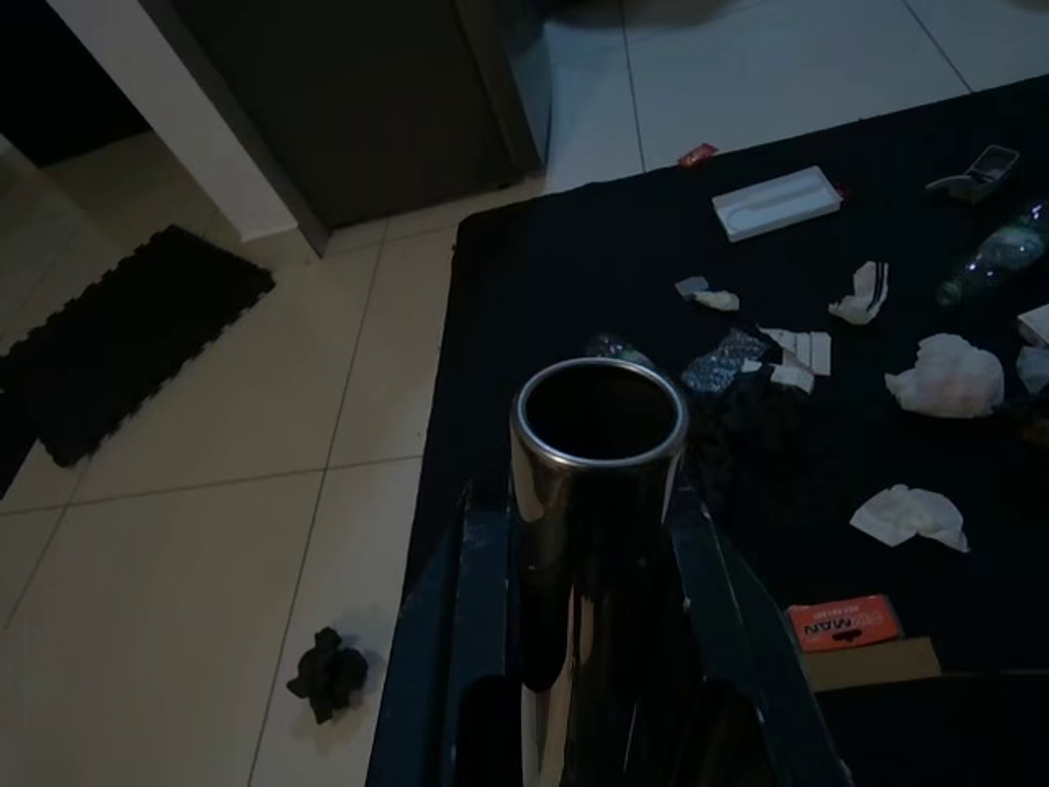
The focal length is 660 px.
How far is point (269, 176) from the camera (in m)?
1.07
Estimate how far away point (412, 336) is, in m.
0.97
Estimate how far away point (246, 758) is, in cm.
68.2
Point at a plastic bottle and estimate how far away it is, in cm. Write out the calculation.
Pixel: (1018, 245)
Edges: (984, 241), (1009, 274)
Size in pixels = sqrt((1009 - 984)**2 + (274 - 241)**2) = 41 px
Real size ~ 4.3 cm
Depth = focal length * real size / size in pixels = 660 * 4.3 / 41 = 69.2 cm
